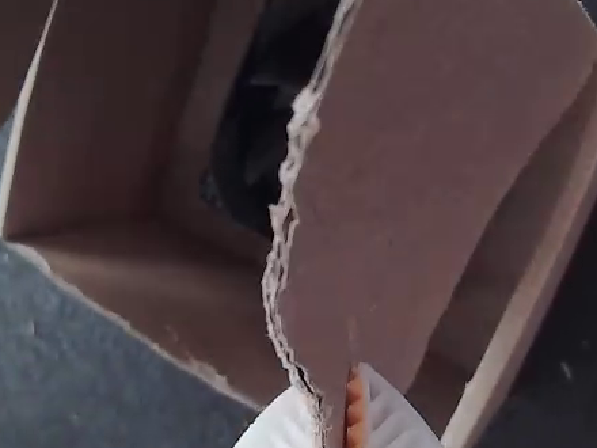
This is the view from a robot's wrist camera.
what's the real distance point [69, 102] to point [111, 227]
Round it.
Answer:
0.06 meters.
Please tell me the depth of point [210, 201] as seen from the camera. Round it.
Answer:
0.31 meters.
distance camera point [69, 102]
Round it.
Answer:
0.25 meters.
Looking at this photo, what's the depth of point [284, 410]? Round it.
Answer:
0.13 meters.
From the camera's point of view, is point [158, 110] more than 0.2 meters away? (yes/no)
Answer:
Yes.
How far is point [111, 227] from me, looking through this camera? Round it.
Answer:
0.29 meters.
